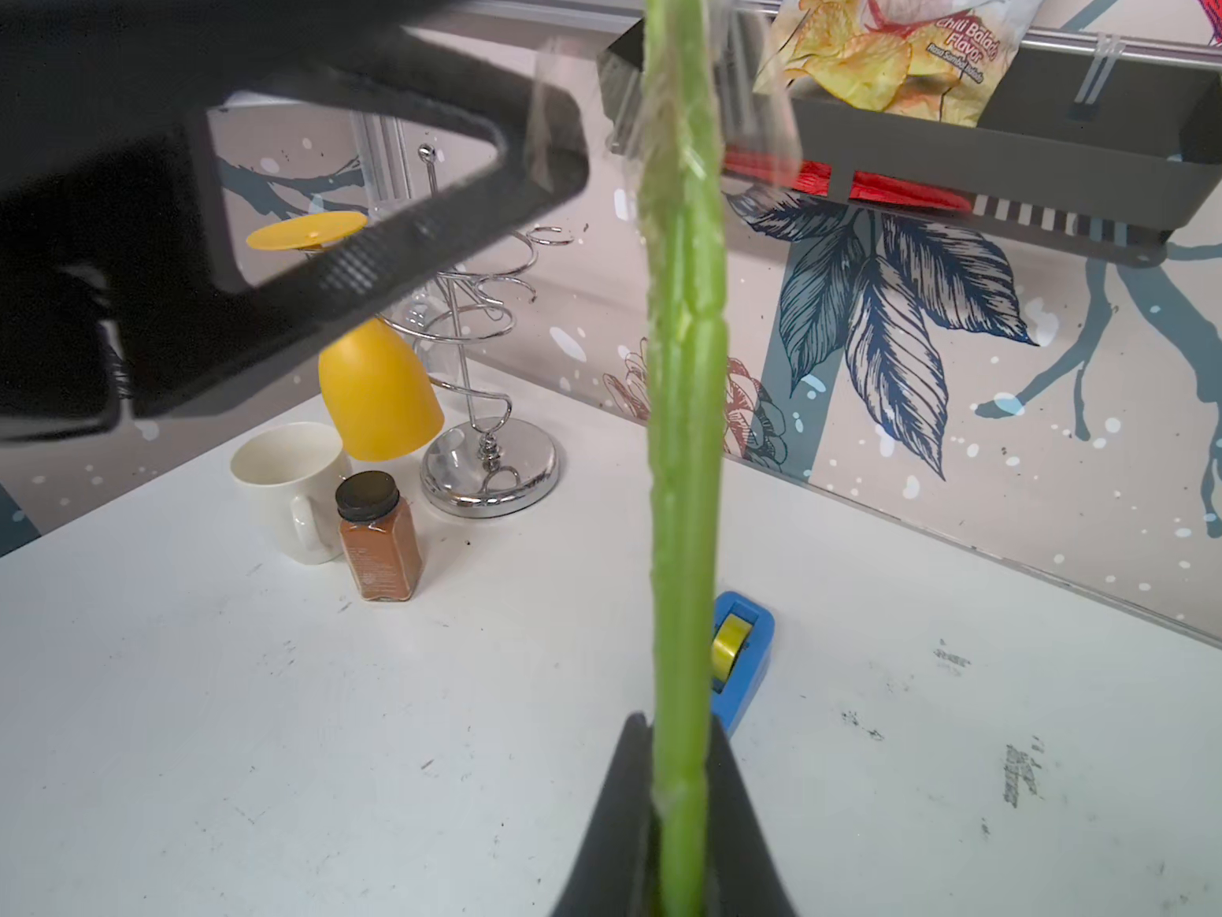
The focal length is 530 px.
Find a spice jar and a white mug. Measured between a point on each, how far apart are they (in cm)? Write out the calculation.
Spice jar: at (379, 544), depth ≈ 42.0 cm
White mug: at (269, 458), depth ≈ 46.3 cm
Offset in the image plane ≈ 13.6 cm
Depth offset = 46.3 − 42.0 = 4.3 cm
Distance = √(offset in the image plane² + depth offset²) = √(13.6² + 4.3²) = 14.3 cm
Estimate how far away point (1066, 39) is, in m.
0.37
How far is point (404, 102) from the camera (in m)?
0.08
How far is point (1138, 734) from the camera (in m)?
0.44
